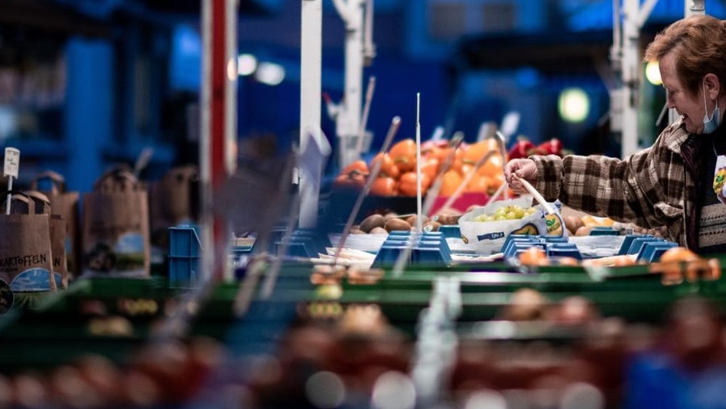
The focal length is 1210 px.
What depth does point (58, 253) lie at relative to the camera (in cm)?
621

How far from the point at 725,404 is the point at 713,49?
10.2 feet

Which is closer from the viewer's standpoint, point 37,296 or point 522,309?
point 522,309

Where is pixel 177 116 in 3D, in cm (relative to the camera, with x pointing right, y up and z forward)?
(-316, 151, 2087)

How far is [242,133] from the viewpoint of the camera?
68.0ft

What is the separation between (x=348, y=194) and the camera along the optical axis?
16.5 feet

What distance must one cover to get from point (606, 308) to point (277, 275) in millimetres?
905

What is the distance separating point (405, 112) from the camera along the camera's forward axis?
16.9 metres

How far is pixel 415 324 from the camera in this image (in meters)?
2.82

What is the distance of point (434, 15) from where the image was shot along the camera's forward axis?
1137 inches

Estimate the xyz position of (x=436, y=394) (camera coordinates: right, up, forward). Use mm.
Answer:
(122, -315, 2014)

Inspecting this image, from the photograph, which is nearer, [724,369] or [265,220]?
[724,369]

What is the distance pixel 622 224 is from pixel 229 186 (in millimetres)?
3068

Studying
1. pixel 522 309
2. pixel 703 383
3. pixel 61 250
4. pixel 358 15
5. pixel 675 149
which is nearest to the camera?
pixel 703 383

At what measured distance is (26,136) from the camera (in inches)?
691

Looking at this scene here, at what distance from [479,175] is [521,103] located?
2029 cm

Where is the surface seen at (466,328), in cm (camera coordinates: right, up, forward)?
(22, -27, 262)

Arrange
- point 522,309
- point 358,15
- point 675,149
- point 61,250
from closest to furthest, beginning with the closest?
point 522,309 → point 675,149 → point 61,250 → point 358,15

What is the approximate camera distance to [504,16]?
92.7 feet

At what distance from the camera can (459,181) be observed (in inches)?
244

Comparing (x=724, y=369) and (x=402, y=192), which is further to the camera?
(x=402, y=192)

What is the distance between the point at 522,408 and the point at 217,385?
530 millimetres

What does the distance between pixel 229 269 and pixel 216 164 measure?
1.15ft
